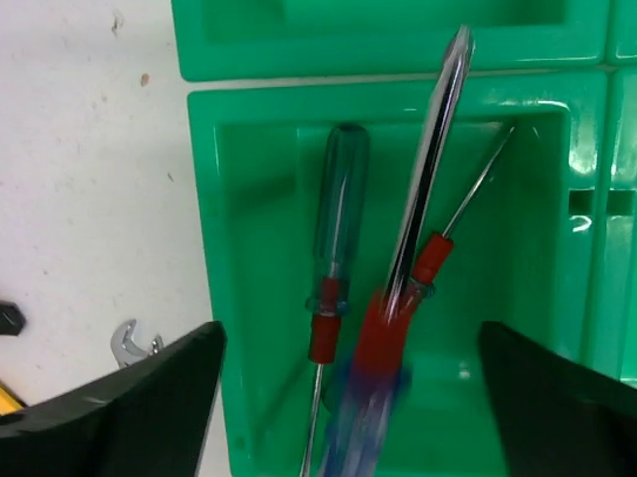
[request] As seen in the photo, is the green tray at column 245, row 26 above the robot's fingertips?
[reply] yes
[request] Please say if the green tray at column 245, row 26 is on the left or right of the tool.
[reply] left
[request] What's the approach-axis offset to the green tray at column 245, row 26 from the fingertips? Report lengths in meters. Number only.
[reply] 0.085
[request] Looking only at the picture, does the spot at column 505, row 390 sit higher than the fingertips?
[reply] no
